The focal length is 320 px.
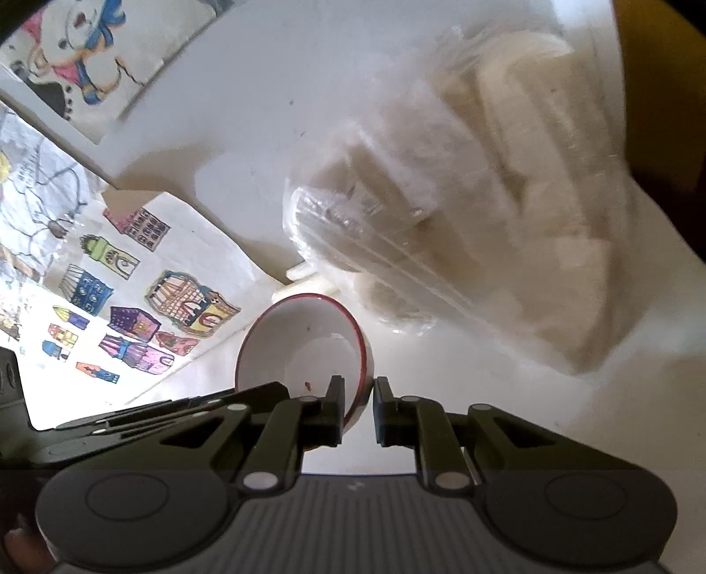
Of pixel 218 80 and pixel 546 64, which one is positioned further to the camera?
pixel 218 80

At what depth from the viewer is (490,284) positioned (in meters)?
0.129

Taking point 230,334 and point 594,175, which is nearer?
point 594,175

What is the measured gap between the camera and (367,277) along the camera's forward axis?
7.53 inches

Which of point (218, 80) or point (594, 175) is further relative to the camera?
point (218, 80)

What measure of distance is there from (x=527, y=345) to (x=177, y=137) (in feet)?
0.834

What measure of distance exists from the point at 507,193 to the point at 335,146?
81 millimetres

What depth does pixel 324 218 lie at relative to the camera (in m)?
0.153

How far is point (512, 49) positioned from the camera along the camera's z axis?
0.111 meters

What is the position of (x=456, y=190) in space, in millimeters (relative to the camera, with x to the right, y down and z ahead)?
(38, -44, 117)

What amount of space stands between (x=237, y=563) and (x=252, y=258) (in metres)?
0.286

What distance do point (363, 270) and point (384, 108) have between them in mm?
89

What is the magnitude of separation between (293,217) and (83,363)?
43.7cm

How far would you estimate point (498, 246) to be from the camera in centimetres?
11.9

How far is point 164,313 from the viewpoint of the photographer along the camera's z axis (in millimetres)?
321

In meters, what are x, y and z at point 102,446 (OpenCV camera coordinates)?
(-0.095, 0.053, 0.086)

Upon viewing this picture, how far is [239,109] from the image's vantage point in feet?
0.603

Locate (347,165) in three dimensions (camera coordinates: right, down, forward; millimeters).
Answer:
(-4, -61, 133)

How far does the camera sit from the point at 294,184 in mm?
158

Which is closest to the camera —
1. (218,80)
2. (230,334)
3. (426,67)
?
(426,67)

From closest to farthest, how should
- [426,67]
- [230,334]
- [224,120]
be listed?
[426,67]
[224,120]
[230,334]

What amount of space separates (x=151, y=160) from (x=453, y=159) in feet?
0.691

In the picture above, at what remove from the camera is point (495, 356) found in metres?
0.207
